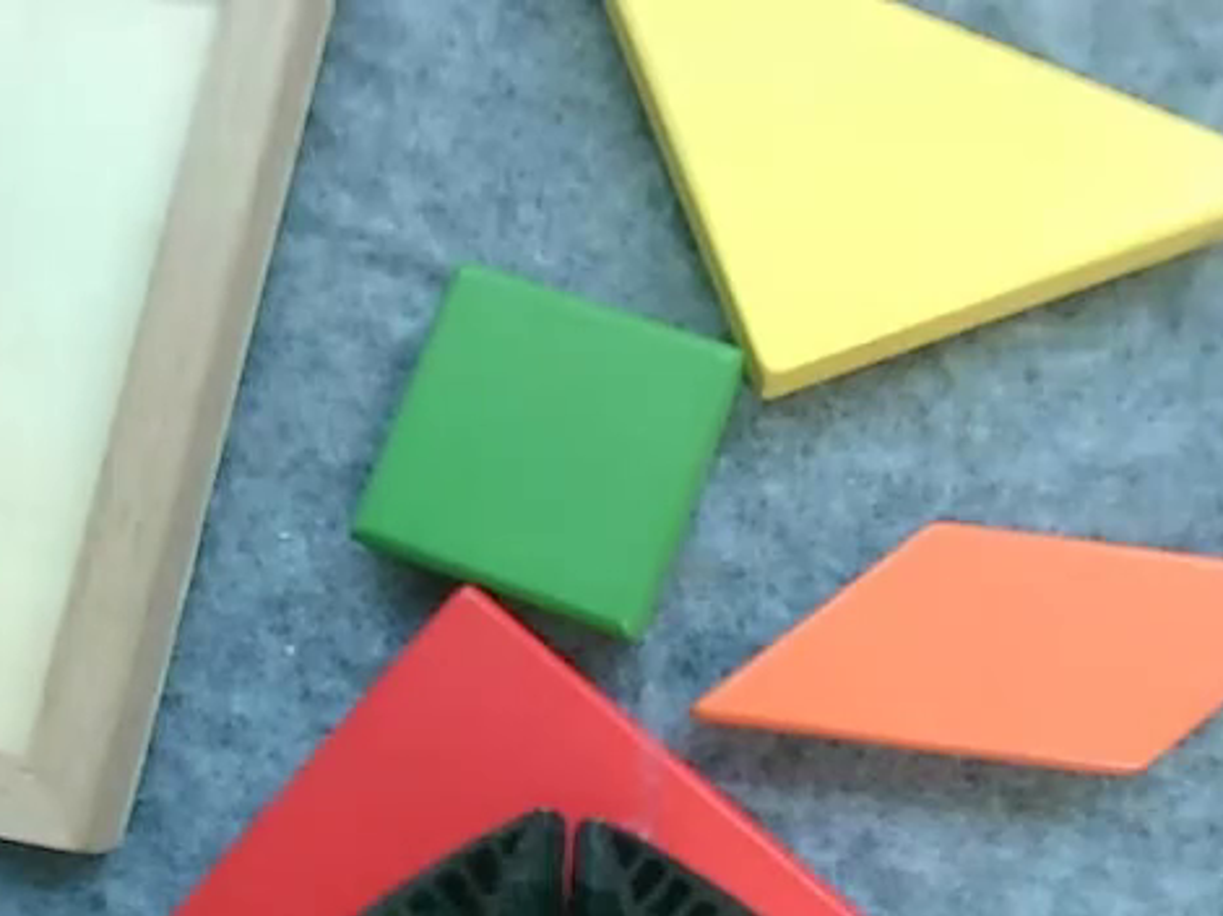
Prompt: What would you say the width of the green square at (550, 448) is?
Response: Roughly 3.6 cm

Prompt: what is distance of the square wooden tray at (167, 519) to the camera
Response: Roughly 13.2 cm

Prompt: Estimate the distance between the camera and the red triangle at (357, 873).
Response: Roughly 12.7 cm

